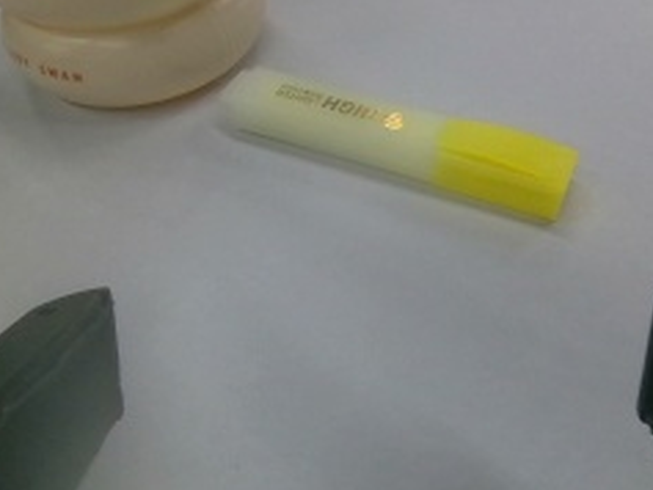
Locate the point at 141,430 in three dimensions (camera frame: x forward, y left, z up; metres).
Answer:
(0.144, 0.045, -0.045)

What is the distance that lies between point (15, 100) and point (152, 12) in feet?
0.259

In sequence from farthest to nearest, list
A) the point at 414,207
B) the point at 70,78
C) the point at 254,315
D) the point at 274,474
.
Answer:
the point at 70,78 → the point at 414,207 → the point at 254,315 → the point at 274,474

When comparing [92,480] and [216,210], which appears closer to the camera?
[92,480]

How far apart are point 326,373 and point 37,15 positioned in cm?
15.0

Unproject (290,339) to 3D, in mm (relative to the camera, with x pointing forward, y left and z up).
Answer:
(158, 10, -25)

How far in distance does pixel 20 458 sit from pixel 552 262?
0.144 meters

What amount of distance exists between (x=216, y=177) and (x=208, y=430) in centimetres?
9.0

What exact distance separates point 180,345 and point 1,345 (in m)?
0.085

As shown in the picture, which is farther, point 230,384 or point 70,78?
point 70,78

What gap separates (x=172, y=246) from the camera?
18.3 centimetres

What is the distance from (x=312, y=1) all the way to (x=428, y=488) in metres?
0.219

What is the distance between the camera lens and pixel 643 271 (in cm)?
16.5

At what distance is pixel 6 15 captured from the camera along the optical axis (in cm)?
21.2

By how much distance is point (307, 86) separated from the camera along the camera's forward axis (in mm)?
207

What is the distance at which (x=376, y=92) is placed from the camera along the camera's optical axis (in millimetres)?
226

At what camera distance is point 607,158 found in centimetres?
19.6

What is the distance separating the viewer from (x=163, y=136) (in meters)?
0.217

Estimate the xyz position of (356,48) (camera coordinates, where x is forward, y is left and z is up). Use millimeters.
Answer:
(247, -12, 80)

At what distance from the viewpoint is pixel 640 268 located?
6.54 inches

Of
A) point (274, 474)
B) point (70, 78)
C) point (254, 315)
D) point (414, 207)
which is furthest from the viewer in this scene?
point (70, 78)

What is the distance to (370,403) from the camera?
0.145 meters

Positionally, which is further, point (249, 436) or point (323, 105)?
point (323, 105)
